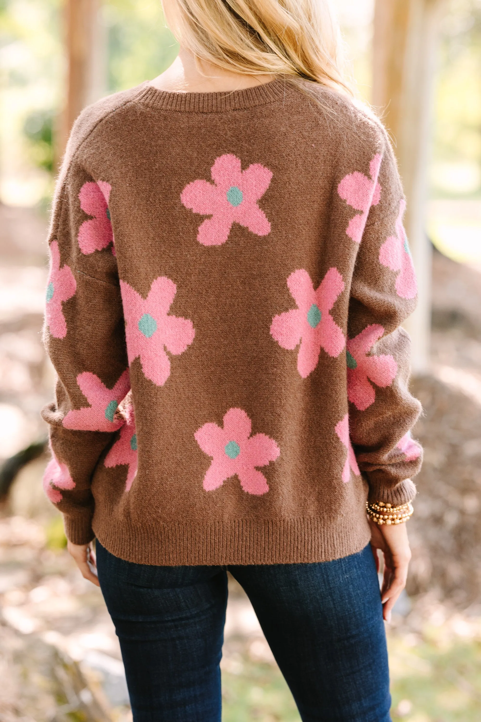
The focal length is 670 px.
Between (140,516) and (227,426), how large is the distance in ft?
0.71

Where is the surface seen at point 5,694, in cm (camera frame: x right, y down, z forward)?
(-70, 99, 198)

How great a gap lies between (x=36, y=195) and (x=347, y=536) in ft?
61.2

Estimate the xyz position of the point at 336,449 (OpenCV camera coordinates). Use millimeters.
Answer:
(165, 152, 1143)

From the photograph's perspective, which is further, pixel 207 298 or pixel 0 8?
pixel 0 8

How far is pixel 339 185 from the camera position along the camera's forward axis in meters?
1.05

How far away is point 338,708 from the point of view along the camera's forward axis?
3.90ft

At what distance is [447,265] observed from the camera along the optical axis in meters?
9.58

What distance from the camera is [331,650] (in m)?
1.17

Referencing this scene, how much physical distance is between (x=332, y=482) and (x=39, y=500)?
4.03 m

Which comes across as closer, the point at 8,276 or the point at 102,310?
the point at 102,310

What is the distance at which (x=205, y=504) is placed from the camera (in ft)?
3.78

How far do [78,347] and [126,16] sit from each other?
12787 millimetres

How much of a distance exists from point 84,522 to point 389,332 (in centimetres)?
72

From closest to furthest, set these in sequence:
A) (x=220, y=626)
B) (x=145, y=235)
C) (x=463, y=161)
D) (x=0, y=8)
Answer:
1. (x=145, y=235)
2. (x=220, y=626)
3. (x=0, y=8)
4. (x=463, y=161)

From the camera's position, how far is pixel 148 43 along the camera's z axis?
14867mm

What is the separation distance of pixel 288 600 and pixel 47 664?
53.4 inches

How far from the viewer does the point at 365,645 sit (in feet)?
3.82

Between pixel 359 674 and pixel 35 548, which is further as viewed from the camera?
pixel 35 548

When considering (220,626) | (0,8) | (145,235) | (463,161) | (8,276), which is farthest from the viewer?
(463,161)

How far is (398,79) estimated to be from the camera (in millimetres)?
3869

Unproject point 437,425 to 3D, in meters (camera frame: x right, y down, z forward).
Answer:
(1.33, 0.43, 4.51)

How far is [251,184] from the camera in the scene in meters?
1.06
